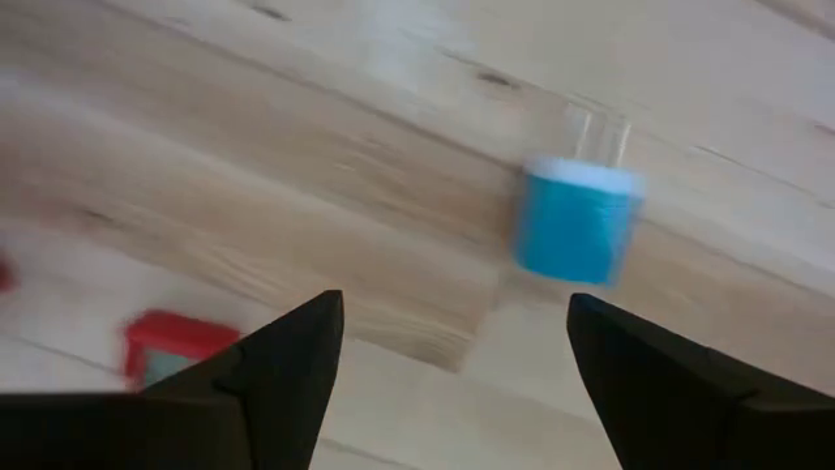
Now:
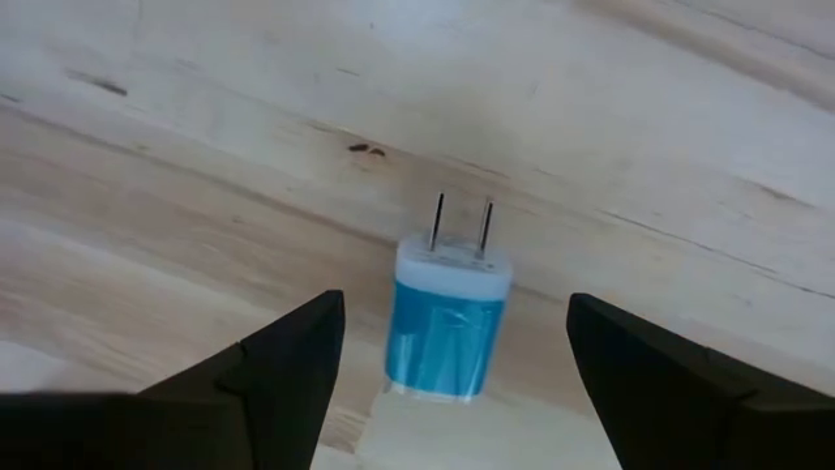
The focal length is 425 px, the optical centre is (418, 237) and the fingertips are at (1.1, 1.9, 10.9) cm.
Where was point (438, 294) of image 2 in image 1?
[579, 186]
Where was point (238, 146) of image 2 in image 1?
[382, 72]
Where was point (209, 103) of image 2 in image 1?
[361, 31]
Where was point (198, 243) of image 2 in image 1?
[334, 162]
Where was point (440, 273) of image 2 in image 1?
[579, 170]
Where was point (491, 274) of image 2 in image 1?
[620, 174]
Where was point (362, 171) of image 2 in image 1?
[491, 100]
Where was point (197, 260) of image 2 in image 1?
[331, 179]
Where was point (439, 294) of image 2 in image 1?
[579, 186]
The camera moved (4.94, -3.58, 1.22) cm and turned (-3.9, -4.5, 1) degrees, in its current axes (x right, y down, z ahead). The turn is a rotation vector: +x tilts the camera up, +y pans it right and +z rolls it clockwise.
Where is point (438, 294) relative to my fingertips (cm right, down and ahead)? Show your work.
In image 1: (579, 186)
Lens distortion: small
Without the rotation = (579, 186) rotated by (3.9, 4.5, -1) degrees = (619, 151)
Disparity in x = 619 − 438 = 181 px
Pixels from centre = 619 − 418 = 201 px
Depth = (focal length × move right − pixels from centre × move ahead) ÷ disparity = (425 × 4.94 − 201 × 1.22) ÷ 181 = (2099.5 − 245.22) ÷ 181 = 1854.28 ÷ 181 = 10.2 cm
Right of the camera = (x − centre x) × depth ÷ focal length = (438 − 418) × 10.2 ÷ 425 = 0.5 cm
Down from the camera = (y − centre y) × depth ÷ focal length = (294 − 237) × 10.2 ÷ 425 = 1.4 cm
From the fingertips = (right, down, depth) − fingertips = (0.5, 1.4, 10.2) − (1.1, 1.9, 10.9) = (-0.6, -0.5, -0.7) cm
Between the fingers? yes
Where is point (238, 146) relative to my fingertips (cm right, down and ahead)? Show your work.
In image 1: (382, 72)
Lens distortion: small
Without the rotation = (382, 72) rotated by (3.9, 4.5, -1) degrees = (412, 39)
Disparity in x = 412 − 238 = 174 px
Pixels from centre = 412 − 418 = -6 px
Depth = (focal length × move right − pixels from centre × move ahead) ÷ disparity = (425 × 4.94 − (-6) × 1.22) ÷ 174 = (2099.5 − (-7.32)) ÷ 174 = 2106.82 ÷ 174 = 12.1 cm
Right of the camera = (x − centre x) × depth ÷ focal length = (238 − 418) × 12.1 ÷ 425 = -5.1 cm
Down from the camera = (y − centre y) × depth ÷ focal length = (146 − 237) × 12.1 ÷ 425 = -2.6 cm
From the fingertips = (right, down, depth) − fingertips = (-5.1, -2.6, 12.1) − (1.1, 1.9, 10.9) = (-6.2, -4.5, 1.2) cm
Between the fingers? no
